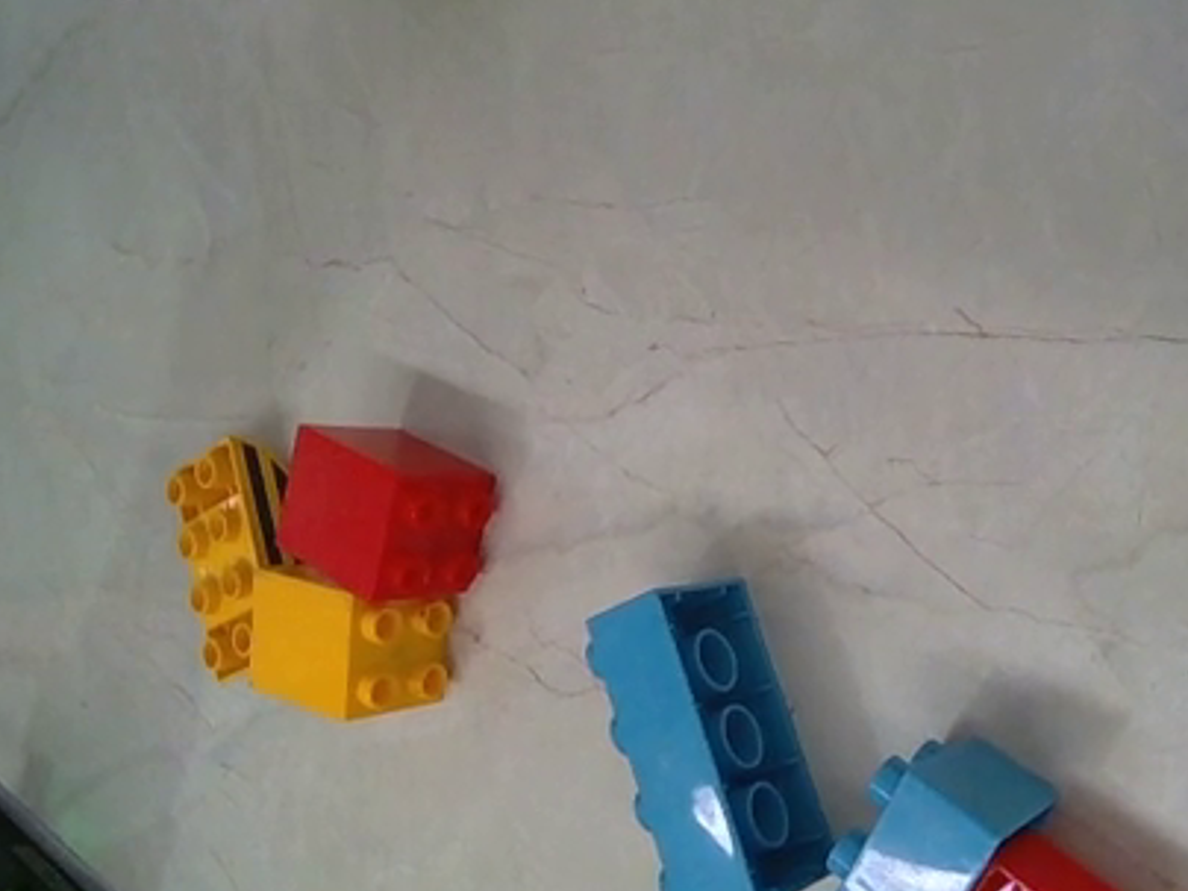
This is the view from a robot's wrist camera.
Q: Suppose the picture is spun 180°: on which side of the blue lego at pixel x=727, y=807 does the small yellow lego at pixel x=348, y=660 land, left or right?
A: right
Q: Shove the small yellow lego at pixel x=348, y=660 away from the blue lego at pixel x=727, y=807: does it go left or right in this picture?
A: left
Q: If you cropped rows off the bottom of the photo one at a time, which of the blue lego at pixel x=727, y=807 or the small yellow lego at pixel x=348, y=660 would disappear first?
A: the blue lego
